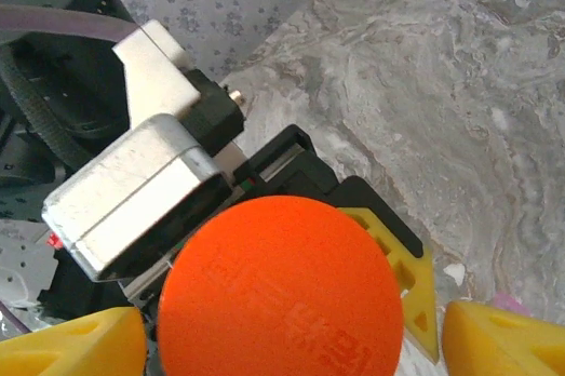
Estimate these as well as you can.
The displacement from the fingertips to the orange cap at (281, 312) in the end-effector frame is 0 cm left, 1 cm up and 1 cm back.
